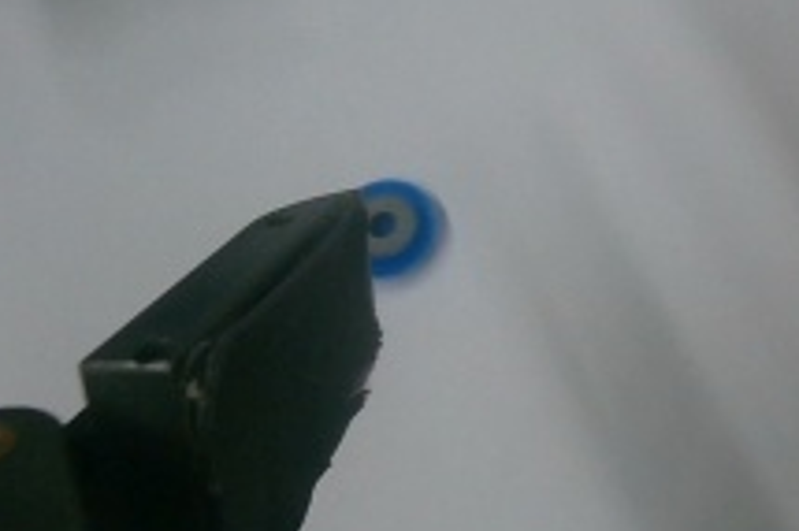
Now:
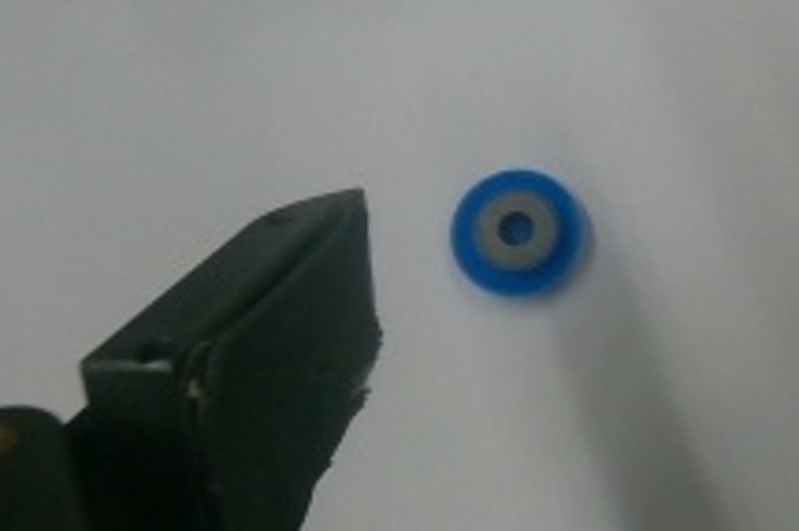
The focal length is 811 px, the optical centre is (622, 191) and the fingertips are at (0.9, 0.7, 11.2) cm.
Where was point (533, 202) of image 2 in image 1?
[398, 204]
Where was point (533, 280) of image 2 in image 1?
[393, 265]
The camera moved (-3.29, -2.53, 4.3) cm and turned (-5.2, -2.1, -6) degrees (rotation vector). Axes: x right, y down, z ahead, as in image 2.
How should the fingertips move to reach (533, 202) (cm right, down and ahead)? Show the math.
Match in image 1: (398, 204)
Lens distortion: small
Without the rotation = (398, 204) rotated by (5.2, 2.1, 6) degrees = (433, 109)
Parallax in x = 433 - 533 = -100 px
Pixels from centre = 433 - 622 = -189 px
Depth = (focal length * move right - pixels from centre * move ahead) / parallax = (811 * (-3.29) - (-189) * 4.3) / (-100) = (-2668.19 - (-812.7)) / (-100) = -1855.49 / (-100) = 18.6 cm
Right of the camera = (x - centre x) * depth / focal length = (533 - 622) * 18.6 / 811 = -2.0 cm
Down from the camera = (y - centre y) * depth / focal length = (202 - 191) * 18.6 / 811 = 0.3 cm
Offset = (right, down, depth) - fingertips = (-2.0, 0.3, 18.6) - (0.9, 0.7, 11.2) = (-2.9, -0.4, 7.4) cm
Between the fingers? no
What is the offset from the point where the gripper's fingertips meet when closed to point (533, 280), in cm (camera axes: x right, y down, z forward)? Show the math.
Match in image 1: (393, 265)
Lens distortion: small
Without the rotation = (393, 265) rotated by (5.2, 2.1, 6) degrees = (423, 168)
Parallax in y = 168 - 280 = -112 px
Pixels from centre = 168 - 191 = -23 px
Depth = (focal length * move down - pixels from centre * move ahead) / parallax = (811 * (-2.53) - (-23) * 4.3) / (-112) = (-2051.83 - (-98.9)) / (-112) = -1952.93 / (-112) = 17.4 cm
Right of the camera = (x - centre x) * depth / focal length = (533 - 622) * 17.4 / 811 = -1.9 cm
Down from the camera = (y - centre y) * depth / focal length = (280 - 191) * 17.4 / 811 = 1.9 cm
Offset = (right, down, depth) - fingertips = (-1.9, 1.9, 17.4) - (0.9, 0.7, 11.2) = (-2.8, 1.2, 6.2) cm
Between the fingers? no
